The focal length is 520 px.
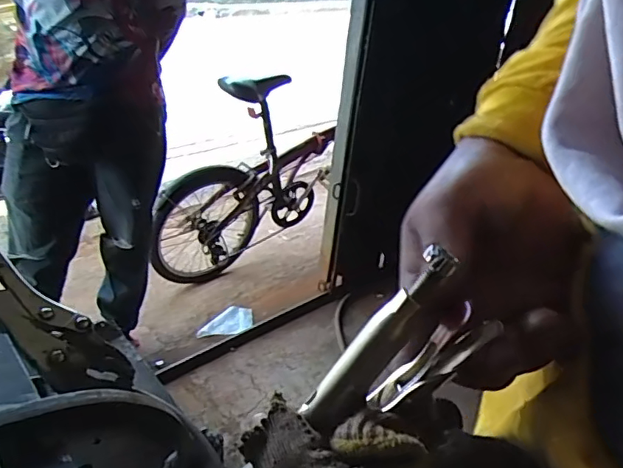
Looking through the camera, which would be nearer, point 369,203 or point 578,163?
point 578,163

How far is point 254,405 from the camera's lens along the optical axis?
1430 millimetres

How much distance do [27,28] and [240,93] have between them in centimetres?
71.8

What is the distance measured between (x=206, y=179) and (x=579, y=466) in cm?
165.1

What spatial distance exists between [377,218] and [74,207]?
104.2 centimetres

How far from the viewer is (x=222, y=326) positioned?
5.612ft

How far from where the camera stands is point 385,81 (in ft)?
5.340

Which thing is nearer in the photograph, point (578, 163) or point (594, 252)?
point (578, 163)

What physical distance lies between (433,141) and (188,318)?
3.411 ft

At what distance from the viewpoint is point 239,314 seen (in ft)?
5.816

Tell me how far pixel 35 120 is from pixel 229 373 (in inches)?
34.33

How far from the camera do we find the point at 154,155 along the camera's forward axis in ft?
3.891

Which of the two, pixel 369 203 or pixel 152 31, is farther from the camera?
pixel 369 203

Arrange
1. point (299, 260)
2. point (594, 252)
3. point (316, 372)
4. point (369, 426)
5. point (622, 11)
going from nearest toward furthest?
point (622, 11) → point (369, 426) → point (594, 252) → point (316, 372) → point (299, 260)

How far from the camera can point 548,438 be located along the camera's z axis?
0.719 feet

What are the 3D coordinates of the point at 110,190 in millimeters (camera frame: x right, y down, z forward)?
(-478, -103, 1213)

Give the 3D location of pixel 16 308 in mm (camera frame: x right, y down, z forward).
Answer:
(-199, 50, 338)

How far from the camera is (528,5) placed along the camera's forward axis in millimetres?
1845

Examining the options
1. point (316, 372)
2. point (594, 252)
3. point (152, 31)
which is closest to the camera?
point (594, 252)

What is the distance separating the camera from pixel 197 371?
150.6 cm

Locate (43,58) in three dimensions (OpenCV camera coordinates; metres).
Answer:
(-0.535, -0.350, 1.004)

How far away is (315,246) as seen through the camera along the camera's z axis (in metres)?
2.298

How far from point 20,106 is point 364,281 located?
1.348m
